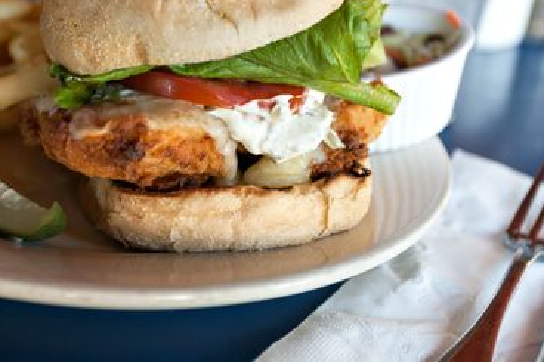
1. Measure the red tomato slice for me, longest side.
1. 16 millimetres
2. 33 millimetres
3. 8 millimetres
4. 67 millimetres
4. 67 millimetres
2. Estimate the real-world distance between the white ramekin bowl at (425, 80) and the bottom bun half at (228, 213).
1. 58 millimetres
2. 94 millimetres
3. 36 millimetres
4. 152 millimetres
4. 152 millimetres
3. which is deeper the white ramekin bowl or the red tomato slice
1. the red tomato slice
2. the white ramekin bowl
2. the white ramekin bowl
